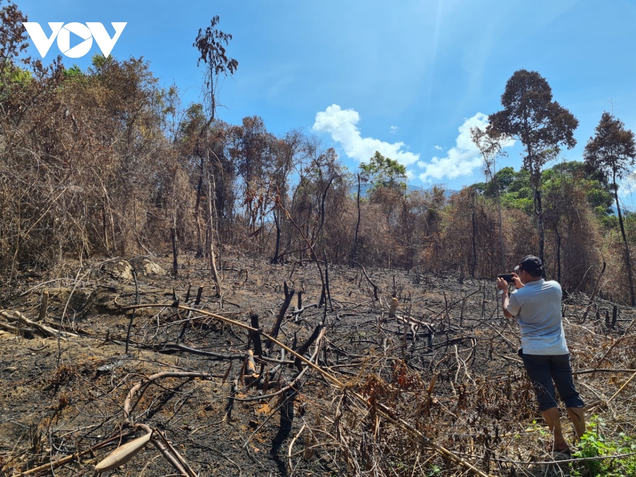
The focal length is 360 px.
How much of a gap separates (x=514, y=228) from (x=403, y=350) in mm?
15630

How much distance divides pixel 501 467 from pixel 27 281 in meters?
6.85

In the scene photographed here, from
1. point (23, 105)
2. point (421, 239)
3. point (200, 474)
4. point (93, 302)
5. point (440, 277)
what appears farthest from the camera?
point (421, 239)

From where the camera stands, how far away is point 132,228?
8.57m

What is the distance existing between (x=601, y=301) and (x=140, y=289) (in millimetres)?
11725

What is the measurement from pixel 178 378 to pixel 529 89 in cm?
1788

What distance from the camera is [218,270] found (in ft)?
28.1

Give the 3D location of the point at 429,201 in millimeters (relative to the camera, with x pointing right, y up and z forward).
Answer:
(6593, 2219, 21125)

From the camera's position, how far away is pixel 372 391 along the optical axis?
225 cm

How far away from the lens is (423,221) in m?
20.4

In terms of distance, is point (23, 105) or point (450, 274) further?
point (450, 274)

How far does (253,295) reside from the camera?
23.3ft

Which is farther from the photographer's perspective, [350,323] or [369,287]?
[369,287]

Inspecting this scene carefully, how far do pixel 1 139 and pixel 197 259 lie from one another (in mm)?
5206

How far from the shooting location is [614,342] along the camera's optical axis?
389 centimetres

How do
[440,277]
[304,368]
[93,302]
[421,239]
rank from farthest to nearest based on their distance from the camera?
[421,239]
[440,277]
[93,302]
[304,368]

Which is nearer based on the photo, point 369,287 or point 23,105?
point 23,105

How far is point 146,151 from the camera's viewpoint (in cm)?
1120

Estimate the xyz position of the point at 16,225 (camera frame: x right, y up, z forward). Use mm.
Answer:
(-4721, 203, 5574)

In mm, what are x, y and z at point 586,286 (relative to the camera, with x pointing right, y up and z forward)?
(9656, -1725, 12797)

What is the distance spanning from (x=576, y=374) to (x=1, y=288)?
7.73m

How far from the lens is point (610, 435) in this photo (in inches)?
111

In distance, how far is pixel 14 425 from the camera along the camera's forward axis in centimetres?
258
